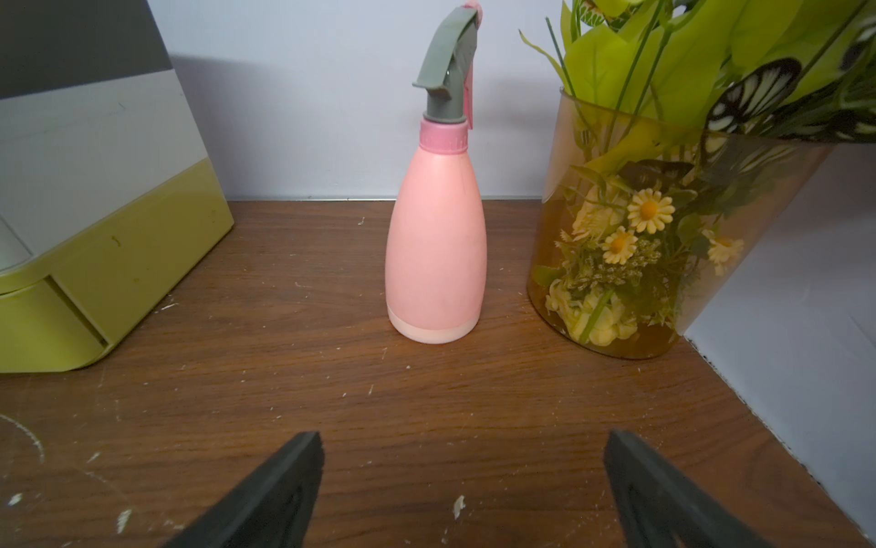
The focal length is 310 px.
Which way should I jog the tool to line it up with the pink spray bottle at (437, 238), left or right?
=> left
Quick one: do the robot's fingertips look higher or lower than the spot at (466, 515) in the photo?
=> higher
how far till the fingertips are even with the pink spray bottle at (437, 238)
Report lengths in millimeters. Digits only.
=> 131
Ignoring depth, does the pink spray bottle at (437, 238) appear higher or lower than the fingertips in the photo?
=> higher
